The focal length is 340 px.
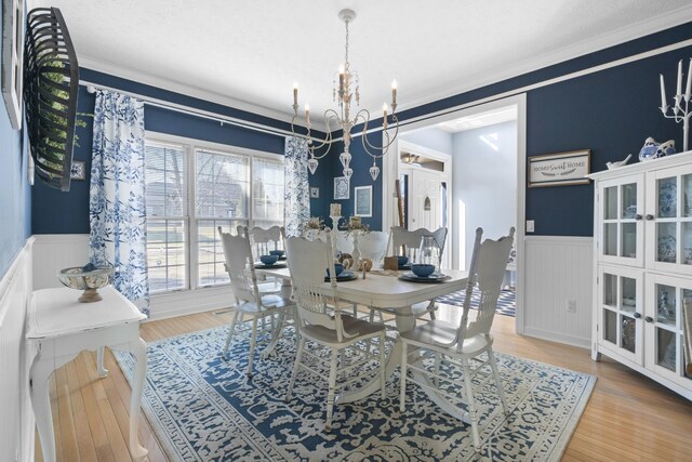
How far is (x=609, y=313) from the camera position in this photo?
2.65 meters

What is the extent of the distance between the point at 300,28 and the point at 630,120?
2.86m

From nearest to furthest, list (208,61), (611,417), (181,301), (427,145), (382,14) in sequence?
(611,417), (382,14), (208,61), (181,301), (427,145)

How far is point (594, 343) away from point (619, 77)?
226 centimetres

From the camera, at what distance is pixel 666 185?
2.17m

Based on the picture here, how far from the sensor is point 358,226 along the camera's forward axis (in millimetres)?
2479

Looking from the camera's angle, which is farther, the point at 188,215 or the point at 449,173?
the point at 449,173

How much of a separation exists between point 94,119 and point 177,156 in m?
0.89

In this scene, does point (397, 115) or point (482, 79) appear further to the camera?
point (397, 115)

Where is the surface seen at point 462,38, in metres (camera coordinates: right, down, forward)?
(1.01, -1.68, 2.94)

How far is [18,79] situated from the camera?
3.67 ft

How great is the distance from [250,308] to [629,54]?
3.74m

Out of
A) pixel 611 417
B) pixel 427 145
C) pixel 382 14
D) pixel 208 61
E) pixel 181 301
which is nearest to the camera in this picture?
pixel 611 417

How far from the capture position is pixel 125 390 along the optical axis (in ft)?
7.48

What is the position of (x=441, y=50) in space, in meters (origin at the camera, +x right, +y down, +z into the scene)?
(0.89, -1.68, 3.14)

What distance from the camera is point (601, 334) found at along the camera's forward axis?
2.71m

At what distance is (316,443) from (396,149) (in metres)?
3.87

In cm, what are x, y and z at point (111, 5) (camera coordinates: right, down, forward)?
(-175, -168, 252)

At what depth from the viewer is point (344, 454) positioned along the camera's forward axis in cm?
162

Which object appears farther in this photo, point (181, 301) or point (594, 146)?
point (181, 301)

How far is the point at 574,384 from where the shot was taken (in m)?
2.34

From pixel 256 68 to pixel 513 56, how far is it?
2.56 meters

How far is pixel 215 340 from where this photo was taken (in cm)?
319
